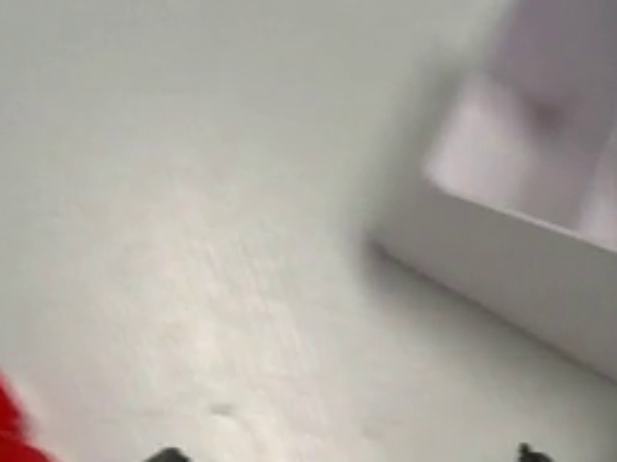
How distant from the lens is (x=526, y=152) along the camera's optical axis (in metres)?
0.388

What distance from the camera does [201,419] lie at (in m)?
0.332

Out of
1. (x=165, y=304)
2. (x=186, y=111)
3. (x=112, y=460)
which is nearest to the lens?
(x=112, y=460)

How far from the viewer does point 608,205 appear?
38.7 cm

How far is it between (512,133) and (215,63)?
12.1 cm

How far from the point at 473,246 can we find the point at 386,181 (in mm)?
65

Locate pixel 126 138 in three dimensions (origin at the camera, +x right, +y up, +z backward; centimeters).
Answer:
(-6.5, 3.2, -35.9)

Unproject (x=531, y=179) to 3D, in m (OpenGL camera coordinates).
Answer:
(0.091, 0.021, -0.385)

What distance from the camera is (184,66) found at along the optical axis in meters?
0.372

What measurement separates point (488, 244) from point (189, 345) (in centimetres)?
11.2

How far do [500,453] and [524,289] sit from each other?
6.7 centimetres

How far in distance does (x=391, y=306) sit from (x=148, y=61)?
12.9cm

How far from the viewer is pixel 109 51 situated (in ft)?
1.207

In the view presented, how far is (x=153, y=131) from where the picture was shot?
362mm

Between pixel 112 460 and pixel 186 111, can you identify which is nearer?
pixel 112 460

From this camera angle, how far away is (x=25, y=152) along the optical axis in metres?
0.350

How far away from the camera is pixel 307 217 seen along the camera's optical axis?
363 mm

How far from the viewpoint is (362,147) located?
1.235ft

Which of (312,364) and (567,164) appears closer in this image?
(312,364)

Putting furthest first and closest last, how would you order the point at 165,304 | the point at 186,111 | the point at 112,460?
the point at 186,111
the point at 165,304
the point at 112,460

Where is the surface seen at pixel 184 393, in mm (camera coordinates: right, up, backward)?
(-44, -58, -334)

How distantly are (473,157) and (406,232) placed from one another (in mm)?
63

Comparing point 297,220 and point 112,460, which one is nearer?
point 112,460
